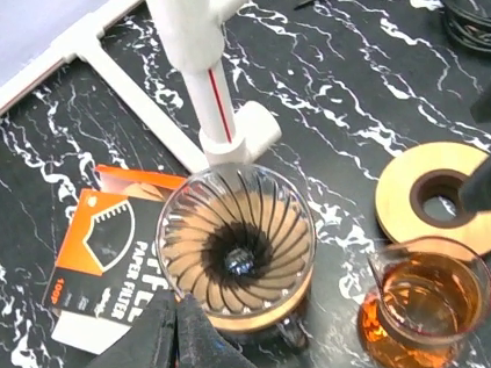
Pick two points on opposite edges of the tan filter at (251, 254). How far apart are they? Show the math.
True span ≈ 12.4 cm
Endpoints: (182, 185), (299, 302)
Span in pixels = √((299 - 182)² + (302 - 185)²) = 165 px
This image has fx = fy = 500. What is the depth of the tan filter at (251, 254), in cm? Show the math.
Depth = focal length · true span / span in pixels = 500 · 12.4 / 165 = 37.6 cm
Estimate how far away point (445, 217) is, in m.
0.48
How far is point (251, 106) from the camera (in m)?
0.39
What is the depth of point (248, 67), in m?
0.60
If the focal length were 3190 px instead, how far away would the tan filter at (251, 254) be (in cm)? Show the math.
Depth = focal length · true span / span in pixels = 3190 · 12.4 / 165 = 239.7 cm
